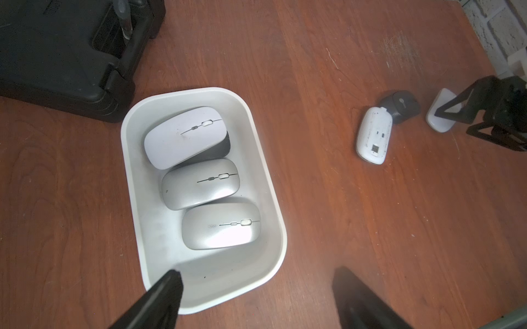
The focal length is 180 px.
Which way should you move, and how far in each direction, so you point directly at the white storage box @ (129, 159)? left 151 mm, up 1 mm
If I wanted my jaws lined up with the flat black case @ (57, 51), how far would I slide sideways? left 255 mm
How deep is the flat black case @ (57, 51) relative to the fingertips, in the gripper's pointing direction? 208 mm
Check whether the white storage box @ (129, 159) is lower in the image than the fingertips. no
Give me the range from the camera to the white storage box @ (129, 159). 214 mm
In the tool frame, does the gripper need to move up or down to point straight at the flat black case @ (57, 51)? up
